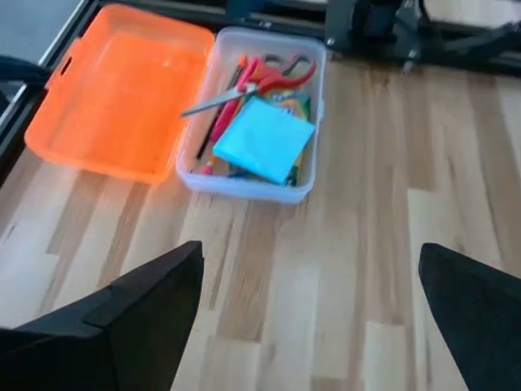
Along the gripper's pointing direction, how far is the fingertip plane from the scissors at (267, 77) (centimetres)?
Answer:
34.2
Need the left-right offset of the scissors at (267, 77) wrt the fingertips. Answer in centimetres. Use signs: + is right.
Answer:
-3.6
